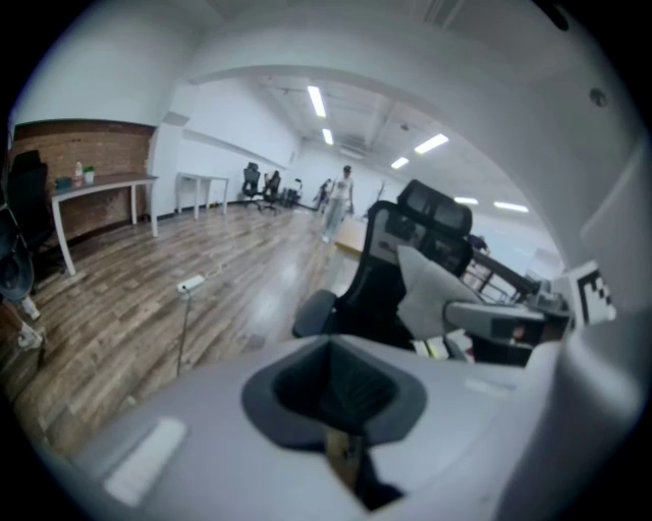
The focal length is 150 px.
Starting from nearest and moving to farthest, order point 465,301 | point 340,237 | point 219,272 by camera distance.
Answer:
point 465,301, point 340,237, point 219,272

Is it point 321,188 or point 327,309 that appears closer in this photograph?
point 327,309

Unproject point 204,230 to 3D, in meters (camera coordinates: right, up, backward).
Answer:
(-1.837, 0.430, -1.891)

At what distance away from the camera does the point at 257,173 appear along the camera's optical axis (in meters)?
3.369

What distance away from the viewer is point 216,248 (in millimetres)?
1621

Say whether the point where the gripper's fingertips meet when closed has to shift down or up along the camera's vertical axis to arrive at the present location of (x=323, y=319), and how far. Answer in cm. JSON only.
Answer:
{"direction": "down", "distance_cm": 11.4}

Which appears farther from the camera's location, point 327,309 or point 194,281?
point 194,281

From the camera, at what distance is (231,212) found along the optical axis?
2995mm

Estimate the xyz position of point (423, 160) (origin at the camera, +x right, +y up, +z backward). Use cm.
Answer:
(302.6, 316.3, -390.2)

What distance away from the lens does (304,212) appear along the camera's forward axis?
18.020 feet

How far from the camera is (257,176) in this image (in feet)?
11.201

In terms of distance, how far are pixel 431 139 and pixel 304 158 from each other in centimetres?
456.3

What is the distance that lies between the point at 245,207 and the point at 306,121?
3423 mm

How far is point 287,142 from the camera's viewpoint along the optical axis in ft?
14.402

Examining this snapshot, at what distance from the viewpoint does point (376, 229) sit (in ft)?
2.064

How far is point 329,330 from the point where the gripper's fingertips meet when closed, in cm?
56.9

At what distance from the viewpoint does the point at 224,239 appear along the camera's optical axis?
1.879 metres

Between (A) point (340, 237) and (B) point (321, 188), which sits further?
(B) point (321, 188)

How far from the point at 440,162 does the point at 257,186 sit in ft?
17.329

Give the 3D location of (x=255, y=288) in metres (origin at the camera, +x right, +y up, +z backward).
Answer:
(-0.664, -0.267, -1.306)

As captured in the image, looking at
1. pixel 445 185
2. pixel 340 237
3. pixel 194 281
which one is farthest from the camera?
pixel 445 185

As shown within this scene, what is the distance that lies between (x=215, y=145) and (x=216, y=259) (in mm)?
2509

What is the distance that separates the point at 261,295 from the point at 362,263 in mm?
995

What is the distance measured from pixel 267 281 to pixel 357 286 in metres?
1.083

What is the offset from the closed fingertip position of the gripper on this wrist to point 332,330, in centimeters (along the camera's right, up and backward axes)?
(1.2, -25.4, -51.6)

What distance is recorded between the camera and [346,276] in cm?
207.1

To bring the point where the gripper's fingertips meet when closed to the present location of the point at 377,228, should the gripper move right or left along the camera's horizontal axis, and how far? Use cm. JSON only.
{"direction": "right", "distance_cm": 20.2}
